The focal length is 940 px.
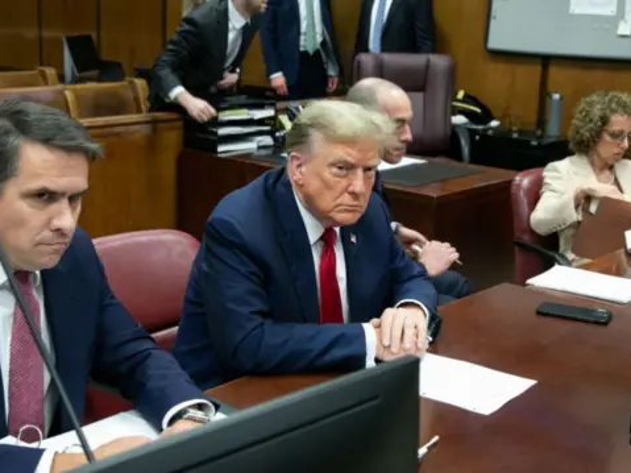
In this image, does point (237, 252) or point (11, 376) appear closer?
point (11, 376)

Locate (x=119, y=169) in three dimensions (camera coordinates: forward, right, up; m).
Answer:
(3.94, -0.82, 0.28)

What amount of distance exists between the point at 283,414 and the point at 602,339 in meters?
1.34

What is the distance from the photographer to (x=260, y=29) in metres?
5.72

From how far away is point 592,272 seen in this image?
8.05 feet

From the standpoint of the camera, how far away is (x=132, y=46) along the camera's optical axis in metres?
7.76

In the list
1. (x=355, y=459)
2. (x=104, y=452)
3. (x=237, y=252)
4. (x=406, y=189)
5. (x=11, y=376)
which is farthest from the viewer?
(x=406, y=189)

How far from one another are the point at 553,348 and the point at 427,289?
33 centimetres

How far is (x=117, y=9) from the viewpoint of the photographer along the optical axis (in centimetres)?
783

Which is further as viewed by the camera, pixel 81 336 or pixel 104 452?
pixel 81 336

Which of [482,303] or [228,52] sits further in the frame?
[228,52]

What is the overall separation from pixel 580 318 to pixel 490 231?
180 centimetres

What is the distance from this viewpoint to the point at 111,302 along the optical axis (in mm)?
1704

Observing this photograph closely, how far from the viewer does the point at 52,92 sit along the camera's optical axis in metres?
4.23

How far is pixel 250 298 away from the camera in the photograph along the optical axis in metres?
1.82

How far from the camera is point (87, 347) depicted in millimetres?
1599

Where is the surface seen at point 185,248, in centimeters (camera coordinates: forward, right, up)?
(216, -30, -3)

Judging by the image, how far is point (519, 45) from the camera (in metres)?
5.64

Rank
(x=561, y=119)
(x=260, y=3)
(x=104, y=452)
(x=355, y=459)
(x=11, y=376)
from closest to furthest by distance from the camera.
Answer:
1. (x=355, y=459)
2. (x=104, y=452)
3. (x=11, y=376)
4. (x=260, y=3)
5. (x=561, y=119)

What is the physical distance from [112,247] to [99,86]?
2.48 meters

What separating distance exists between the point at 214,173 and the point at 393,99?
3.96 ft

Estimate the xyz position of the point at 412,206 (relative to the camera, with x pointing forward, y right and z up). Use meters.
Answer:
(3.50, 0.36, 0.11)

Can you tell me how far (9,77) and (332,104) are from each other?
3.80m
